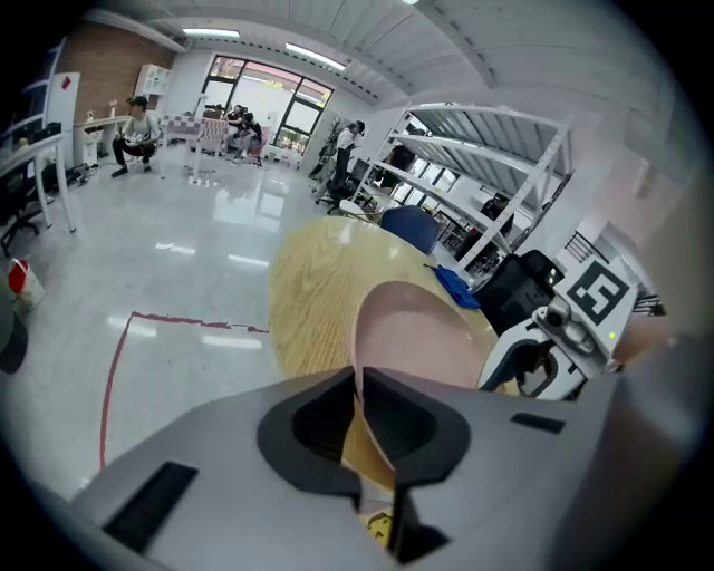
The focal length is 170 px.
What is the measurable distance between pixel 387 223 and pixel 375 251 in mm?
964

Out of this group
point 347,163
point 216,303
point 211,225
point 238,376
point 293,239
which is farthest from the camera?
point 347,163

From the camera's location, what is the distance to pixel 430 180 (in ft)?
19.178

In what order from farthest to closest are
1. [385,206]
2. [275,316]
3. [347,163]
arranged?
1. [347,163]
2. [385,206]
3. [275,316]

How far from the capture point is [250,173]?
97.34 inches

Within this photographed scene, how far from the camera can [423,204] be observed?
6691 mm

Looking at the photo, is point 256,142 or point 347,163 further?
point 256,142

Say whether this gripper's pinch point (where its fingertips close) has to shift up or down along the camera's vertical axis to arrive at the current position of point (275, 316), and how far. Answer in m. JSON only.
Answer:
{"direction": "up", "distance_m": 0.025}

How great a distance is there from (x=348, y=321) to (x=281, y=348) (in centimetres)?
7.7

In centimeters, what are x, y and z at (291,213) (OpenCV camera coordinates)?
(-82.5, -92.8, 202.4)

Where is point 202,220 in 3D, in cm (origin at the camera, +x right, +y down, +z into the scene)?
(-138.0, -58.5, 116.1)

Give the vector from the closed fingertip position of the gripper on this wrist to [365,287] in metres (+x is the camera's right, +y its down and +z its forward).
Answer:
(0.006, -0.050, 0.131)

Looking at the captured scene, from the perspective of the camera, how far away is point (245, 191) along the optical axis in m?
1.912

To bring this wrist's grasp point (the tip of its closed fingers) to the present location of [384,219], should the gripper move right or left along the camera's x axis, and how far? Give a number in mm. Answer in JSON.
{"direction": "right", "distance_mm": 210}

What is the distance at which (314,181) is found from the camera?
386.0cm

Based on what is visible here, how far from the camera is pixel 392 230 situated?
1.192 metres

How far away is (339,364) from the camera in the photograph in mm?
141

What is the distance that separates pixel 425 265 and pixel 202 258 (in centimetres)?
134.8

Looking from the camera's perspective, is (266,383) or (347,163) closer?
(266,383)

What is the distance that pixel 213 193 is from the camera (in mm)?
1528

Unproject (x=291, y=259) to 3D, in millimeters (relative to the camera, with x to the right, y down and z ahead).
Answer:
(-80, -32, 204)

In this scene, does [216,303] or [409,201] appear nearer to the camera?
[216,303]

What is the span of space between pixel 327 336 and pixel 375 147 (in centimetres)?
587.6

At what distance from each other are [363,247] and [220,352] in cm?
81.8

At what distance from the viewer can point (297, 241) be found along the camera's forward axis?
236 millimetres

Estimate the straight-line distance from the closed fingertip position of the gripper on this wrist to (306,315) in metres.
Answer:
0.079

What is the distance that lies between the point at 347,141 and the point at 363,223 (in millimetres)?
2512
